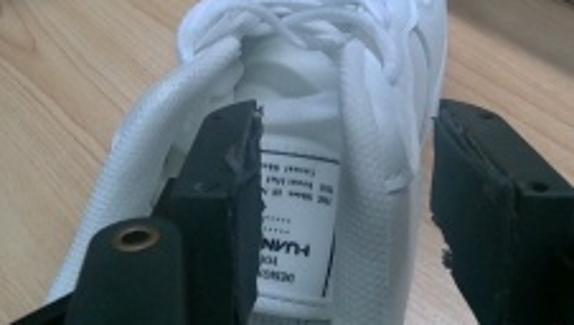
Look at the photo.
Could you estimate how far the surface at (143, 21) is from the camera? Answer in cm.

28 centimetres

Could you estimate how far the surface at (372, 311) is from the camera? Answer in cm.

12 centimetres

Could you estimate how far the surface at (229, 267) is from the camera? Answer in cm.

8 centimetres

